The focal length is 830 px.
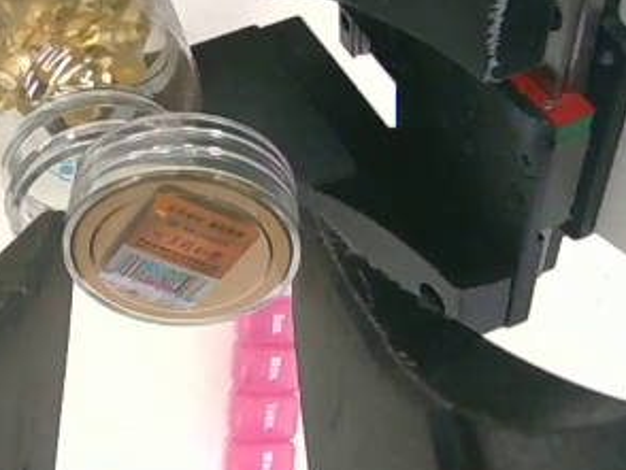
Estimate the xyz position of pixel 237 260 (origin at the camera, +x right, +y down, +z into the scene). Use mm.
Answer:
(-13, 4, 139)

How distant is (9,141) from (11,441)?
0.077 meters

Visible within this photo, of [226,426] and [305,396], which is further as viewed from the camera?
[226,426]

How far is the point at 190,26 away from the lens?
0.477 m

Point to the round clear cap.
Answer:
(184, 239)

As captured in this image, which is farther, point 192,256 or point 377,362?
point 192,256

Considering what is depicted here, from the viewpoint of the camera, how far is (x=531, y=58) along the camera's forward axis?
0.133 m

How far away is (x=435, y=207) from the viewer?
7.40 inches

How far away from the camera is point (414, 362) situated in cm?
8.6

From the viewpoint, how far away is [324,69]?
215mm

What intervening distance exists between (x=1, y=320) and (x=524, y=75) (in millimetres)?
104

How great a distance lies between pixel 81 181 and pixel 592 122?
0.296 ft

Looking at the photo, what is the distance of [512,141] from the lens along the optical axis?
160mm

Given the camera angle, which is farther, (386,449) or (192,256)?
(192,256)

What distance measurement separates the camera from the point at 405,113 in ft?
0.650

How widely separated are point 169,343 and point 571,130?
375 mm

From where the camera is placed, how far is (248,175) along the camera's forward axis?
0.431 feet

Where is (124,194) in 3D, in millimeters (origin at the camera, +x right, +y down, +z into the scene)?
(-30, -6, 128)
